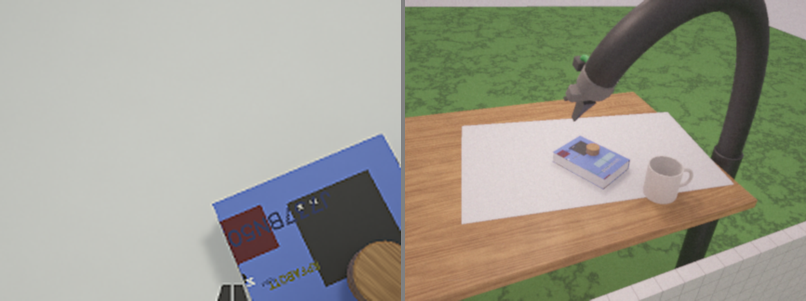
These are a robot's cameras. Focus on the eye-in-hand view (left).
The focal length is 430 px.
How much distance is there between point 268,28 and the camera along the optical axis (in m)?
0.35

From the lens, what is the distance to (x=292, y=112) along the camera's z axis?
32.4 centimetres

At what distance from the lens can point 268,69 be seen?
34.0 centimetres

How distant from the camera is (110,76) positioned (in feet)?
1.17

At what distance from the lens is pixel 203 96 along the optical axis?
338mm

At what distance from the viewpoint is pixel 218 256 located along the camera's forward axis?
288 millimetres

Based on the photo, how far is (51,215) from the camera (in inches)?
12.44

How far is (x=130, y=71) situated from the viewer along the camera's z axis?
355 millimetres
